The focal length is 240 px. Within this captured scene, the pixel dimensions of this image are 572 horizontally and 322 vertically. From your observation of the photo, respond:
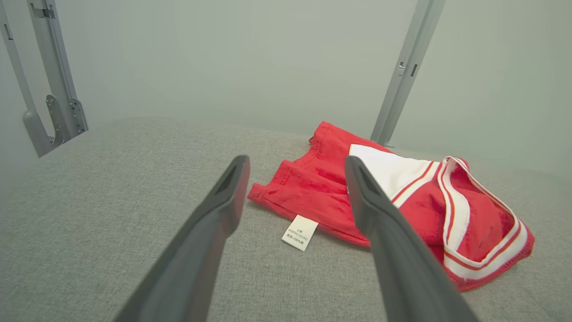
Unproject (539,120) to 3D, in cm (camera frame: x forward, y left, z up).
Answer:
(73.9, -83.1, 13.1)

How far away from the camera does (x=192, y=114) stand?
29.89 inches

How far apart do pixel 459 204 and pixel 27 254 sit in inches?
16.09

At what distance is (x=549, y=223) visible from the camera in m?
0.329

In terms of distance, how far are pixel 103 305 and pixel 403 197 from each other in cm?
28.8

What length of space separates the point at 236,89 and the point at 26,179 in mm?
524

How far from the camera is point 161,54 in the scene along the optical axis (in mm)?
667

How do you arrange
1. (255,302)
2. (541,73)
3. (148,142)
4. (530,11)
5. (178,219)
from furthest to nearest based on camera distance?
1. (541,73)
2. (530,11)
3. (148,142)
4. (178,219)
5. (255,302)

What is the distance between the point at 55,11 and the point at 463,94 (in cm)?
119.6

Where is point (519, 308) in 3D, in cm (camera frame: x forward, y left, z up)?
(21.6, -22.0, -13.9)

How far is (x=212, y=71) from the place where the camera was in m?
0.689

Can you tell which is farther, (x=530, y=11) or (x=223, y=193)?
(x=530, y=11)

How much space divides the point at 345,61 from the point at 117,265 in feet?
2.193

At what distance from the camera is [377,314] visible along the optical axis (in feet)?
0.653

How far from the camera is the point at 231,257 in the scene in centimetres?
22.2

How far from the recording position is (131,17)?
2.025 feet

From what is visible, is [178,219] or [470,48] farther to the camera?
[470,48]

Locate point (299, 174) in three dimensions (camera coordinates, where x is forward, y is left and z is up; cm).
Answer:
(30.5, -1.6, -1.7)

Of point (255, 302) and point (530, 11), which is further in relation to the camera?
point (530, 11)

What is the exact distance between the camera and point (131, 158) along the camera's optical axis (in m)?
0.326

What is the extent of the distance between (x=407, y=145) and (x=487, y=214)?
614mm

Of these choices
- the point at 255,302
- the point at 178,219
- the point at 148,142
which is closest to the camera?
the point at 255,302

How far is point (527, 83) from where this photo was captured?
680mm
